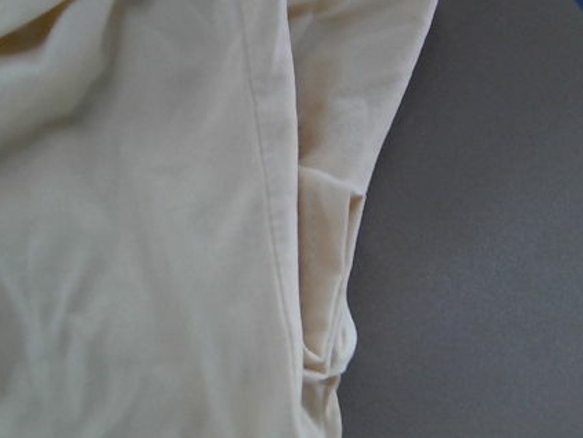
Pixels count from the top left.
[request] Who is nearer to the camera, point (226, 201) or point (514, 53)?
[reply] Point (226, 201)
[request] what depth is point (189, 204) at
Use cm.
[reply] About 20.9 cm
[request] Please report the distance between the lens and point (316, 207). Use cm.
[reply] About 21.5 cm
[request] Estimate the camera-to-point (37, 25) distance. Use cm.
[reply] About 20.8 cm
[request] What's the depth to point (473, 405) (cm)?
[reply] About 25.7 cm
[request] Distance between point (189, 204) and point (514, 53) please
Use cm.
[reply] About 13.9 cm
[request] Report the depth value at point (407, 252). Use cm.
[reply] About 24.9 cm
